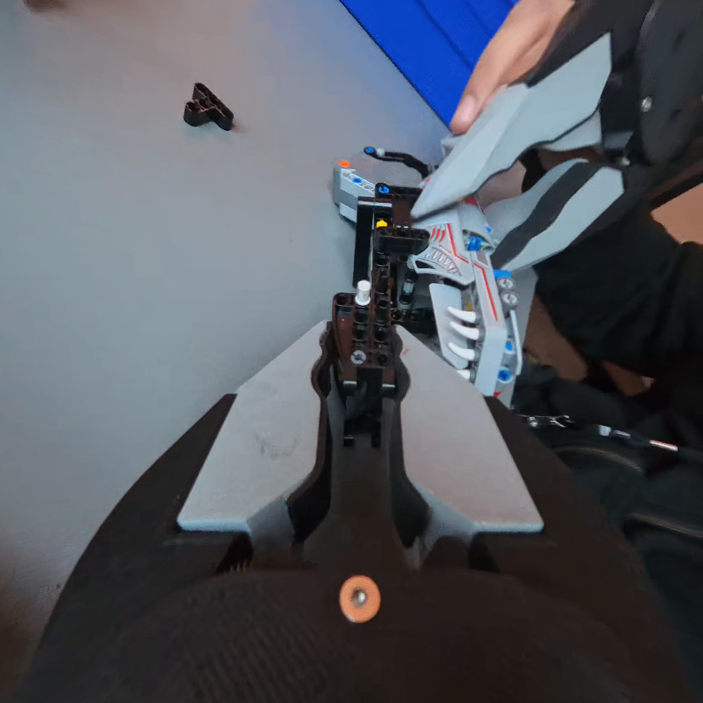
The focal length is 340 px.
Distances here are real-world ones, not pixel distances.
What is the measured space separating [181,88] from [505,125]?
170mm

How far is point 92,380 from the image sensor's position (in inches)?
4.72

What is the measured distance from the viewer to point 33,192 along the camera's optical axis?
13.3cm

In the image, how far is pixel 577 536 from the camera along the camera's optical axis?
0.06 meters

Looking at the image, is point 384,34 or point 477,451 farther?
point 384,34

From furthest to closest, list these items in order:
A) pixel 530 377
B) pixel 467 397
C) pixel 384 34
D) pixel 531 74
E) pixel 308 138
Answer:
pixel 530 377
pixel 384 34
pixel 308 138
pixel 531 74
pixel 467 397

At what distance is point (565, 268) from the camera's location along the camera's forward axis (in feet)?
1.14

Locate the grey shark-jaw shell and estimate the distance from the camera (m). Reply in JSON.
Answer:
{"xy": [489, 299], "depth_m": 0.127}

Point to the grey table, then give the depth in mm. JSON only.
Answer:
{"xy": [109, 239], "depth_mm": 141}

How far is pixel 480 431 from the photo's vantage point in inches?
3.20

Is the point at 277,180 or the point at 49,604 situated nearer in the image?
the point at 49,604

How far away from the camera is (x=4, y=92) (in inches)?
5.58

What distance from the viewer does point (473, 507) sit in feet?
0.21

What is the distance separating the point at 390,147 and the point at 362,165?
0.12 metres

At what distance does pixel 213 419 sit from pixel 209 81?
0.22 metres

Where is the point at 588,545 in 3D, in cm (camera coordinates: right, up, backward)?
(4.2, -3.4, -5.8)

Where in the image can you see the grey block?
[350, 191]

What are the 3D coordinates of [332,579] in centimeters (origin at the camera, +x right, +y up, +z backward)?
(-0.3, -3.5, -5.1)

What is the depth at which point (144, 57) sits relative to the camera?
187 millimetres

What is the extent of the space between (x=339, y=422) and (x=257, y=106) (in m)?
0.20
